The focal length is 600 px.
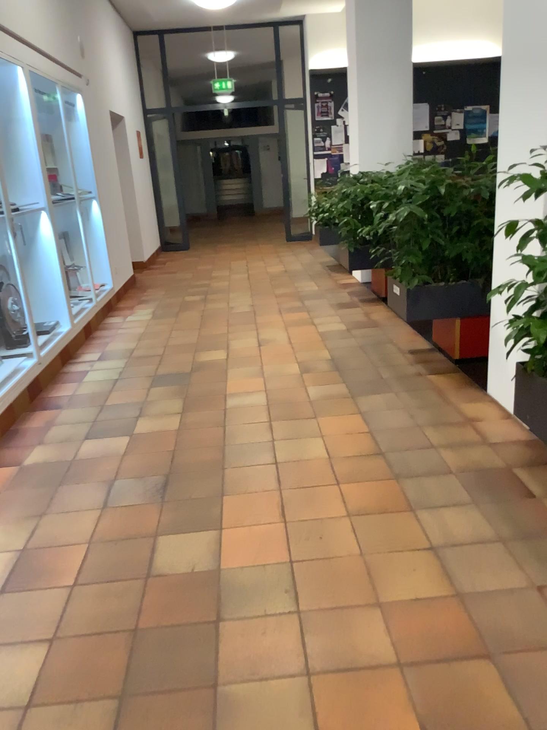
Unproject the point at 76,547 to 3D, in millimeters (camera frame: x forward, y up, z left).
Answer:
(2277, -720, 739)

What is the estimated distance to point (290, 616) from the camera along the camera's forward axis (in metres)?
1.85

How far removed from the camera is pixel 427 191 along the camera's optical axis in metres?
3.64

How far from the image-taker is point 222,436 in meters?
3.13

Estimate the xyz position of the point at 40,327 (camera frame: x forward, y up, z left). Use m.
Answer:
(4.16, 0.20, 1.61)

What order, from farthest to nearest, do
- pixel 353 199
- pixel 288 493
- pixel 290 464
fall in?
pixel 353 199, pixel 290 464, pixel 288 493

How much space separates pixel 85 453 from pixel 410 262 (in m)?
2.18

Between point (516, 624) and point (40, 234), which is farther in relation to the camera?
point (40, 234)

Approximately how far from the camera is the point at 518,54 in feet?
8.72

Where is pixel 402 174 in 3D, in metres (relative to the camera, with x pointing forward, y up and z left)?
(3.85, 1.17, -0.83)

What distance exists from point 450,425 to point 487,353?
1.53 feet

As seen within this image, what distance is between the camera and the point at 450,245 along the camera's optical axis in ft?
12.0

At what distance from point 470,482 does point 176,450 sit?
139 cm

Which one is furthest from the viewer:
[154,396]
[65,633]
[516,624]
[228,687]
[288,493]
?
[154,396]

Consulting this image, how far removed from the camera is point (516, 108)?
2.76m

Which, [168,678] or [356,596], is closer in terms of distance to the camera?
[168,678]

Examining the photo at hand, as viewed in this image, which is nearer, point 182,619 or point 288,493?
point 182,619

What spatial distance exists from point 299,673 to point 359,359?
106 inches

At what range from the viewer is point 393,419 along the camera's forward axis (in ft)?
10.5

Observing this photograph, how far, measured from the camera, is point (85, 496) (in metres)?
2.64

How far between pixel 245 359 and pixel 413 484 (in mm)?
2008

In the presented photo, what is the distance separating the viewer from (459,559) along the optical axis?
80.4 inches

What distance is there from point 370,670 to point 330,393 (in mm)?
2068
